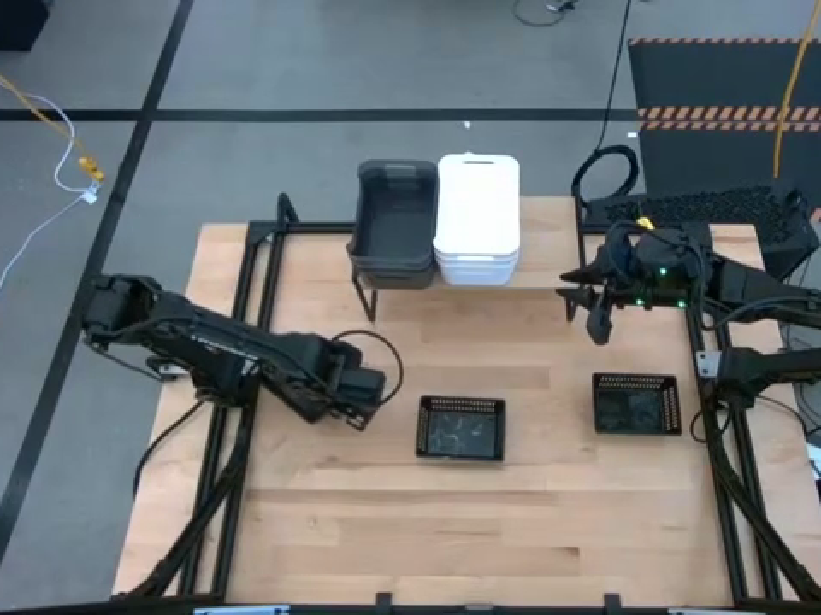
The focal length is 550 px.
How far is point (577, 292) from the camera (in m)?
0.824
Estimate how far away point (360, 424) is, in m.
0.899
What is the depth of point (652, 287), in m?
0.762
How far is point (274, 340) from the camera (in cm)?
73.7
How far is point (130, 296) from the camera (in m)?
0.694
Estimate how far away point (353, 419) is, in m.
0.901
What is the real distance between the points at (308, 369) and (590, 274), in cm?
44.1
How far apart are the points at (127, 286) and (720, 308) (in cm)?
76.2
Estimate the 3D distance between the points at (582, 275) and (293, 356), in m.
0.445
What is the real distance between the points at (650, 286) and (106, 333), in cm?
70.8
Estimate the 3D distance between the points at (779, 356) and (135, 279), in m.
0.939
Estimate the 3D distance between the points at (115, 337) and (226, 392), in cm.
25.7
